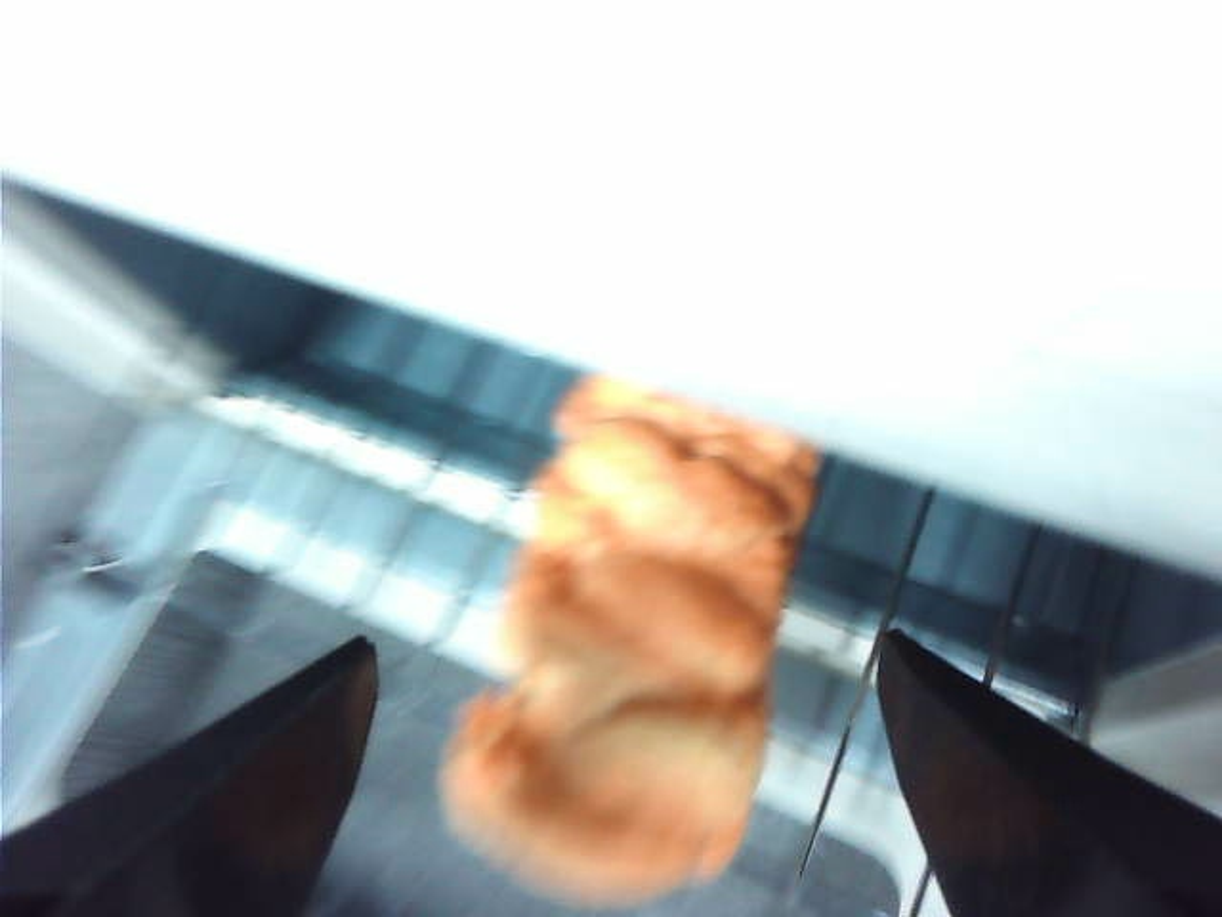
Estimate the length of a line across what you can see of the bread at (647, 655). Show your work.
Physical span: about 5.0 cm
Edge pixels: (503, 610), (769, 694)
Span in pixels = sqrt((769 - 503)^2 + (694 - 610)^2) = 279 px
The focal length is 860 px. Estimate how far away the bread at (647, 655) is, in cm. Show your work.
Depth = focal length * physical span / span in pixels = 860 * 5.0 / 279 = 15.4 cm
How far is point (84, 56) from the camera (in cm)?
13.0
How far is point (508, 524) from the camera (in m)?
0.244
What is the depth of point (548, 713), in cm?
14.4
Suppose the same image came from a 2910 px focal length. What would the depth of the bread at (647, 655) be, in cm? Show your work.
Depth = focal length * physical span / span in pixels = 2910 * 5.0 / 279 = 52.2 cm
